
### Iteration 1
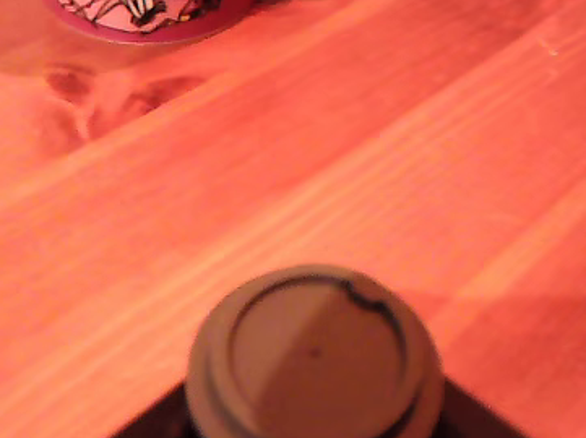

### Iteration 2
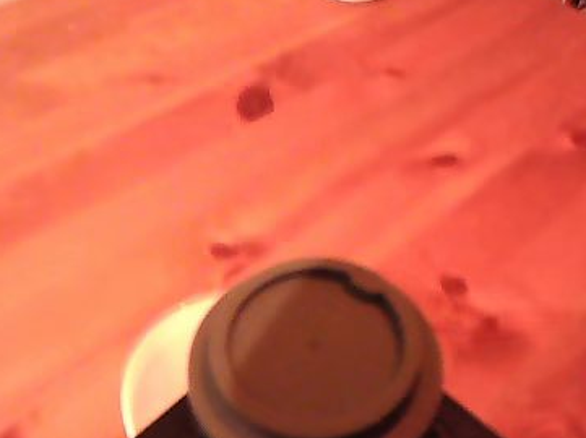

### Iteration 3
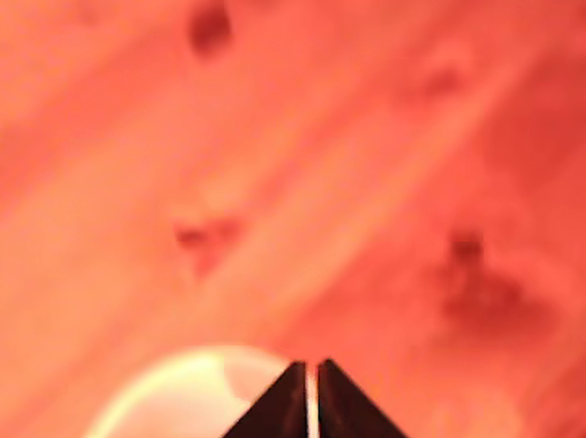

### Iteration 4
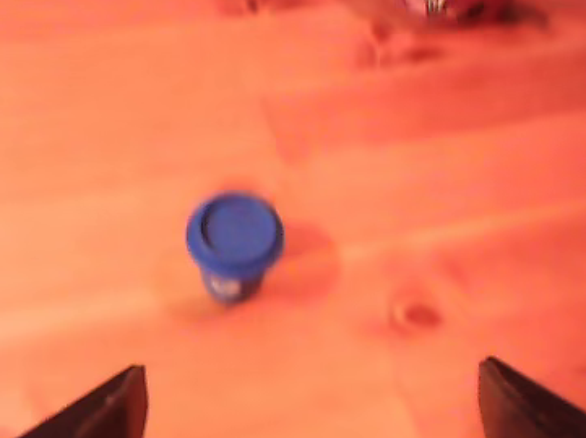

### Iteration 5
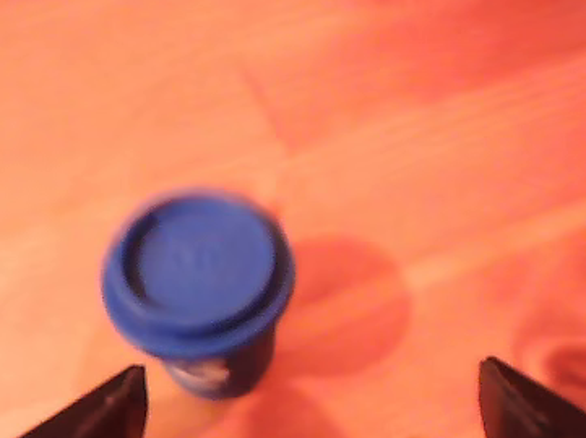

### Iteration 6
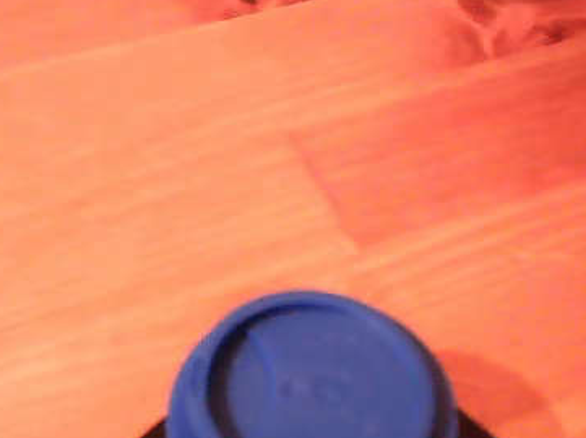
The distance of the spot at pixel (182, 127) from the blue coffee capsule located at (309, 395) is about 4 inches.
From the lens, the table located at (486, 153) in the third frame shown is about 15 inches away.
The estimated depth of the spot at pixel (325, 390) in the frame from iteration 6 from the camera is 3 inches.
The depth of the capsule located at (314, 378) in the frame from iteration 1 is 4 inches.
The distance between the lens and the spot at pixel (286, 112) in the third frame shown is 15 inches.
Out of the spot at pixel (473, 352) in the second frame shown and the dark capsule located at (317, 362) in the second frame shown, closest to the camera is the dark capsule located at (317, 362) in the second frame shown.
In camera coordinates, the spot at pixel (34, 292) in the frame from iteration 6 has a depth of 6 inches.
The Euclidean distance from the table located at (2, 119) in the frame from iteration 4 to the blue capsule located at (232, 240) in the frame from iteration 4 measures 5 inches.
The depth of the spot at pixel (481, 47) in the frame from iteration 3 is 16 inches.
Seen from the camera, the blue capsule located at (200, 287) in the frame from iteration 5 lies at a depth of 5 inches.
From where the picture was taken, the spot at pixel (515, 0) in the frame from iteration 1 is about 9 inches away.
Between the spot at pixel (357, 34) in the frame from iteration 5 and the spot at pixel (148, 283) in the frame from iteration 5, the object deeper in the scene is the spot at pixel (357, 34) in the frame from iteration 5.
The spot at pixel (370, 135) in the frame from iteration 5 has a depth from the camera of 8 inches.
